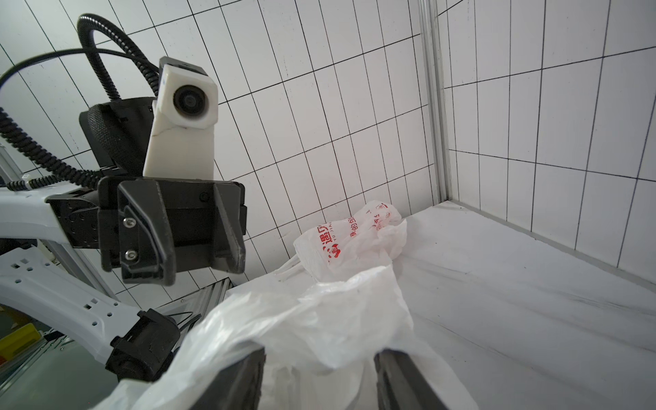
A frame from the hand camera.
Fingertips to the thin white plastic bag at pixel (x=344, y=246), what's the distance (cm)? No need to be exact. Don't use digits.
Forty-three centimetres.

